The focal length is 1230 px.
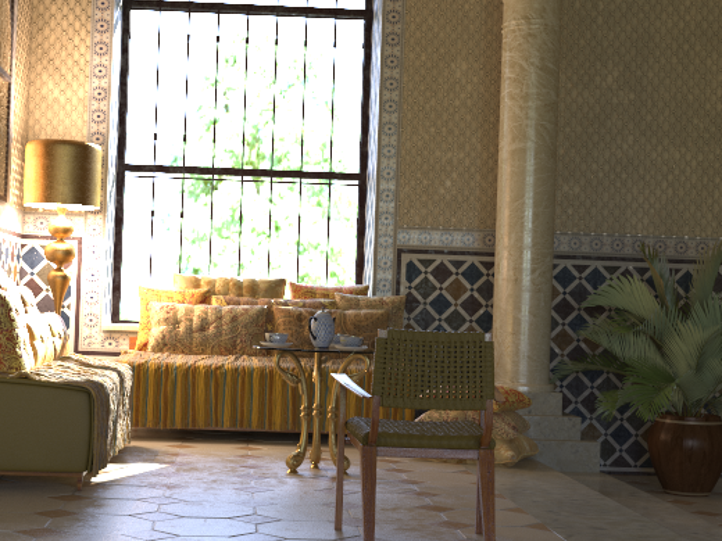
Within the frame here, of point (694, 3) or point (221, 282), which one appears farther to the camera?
point (694, 3)

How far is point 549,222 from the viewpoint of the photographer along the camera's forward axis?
1231 cm

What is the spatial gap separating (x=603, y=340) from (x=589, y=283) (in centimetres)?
153

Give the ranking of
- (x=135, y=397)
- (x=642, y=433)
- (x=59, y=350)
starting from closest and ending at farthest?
(x=59, y=350) < (x=135, y=397) < (x=642, y=433)

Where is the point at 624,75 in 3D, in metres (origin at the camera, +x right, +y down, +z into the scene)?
(2.79, -2.07, 13.30)

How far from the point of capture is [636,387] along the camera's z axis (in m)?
10.9

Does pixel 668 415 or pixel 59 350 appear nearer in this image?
pixel 59 350

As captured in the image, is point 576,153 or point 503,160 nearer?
point 503,160

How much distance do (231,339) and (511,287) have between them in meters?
2.81

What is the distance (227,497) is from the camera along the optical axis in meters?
8.22

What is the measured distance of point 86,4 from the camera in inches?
501

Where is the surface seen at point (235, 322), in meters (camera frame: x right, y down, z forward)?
(-1.24, 0.51, 12.04)

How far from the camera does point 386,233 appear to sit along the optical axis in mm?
12992

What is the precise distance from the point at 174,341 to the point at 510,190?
3.63 metres

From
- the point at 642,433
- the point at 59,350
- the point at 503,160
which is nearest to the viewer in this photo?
the point at 59,350

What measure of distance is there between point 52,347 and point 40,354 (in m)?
0.51

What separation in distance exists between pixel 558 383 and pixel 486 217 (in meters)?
1.92

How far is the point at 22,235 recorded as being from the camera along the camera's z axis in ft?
41.3

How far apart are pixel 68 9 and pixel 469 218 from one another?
15.6 ft

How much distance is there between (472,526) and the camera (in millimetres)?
7536

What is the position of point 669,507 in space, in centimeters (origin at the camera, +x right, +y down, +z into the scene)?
(244, 188, 989)

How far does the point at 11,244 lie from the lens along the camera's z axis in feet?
39.3

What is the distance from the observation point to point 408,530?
7.28 metres
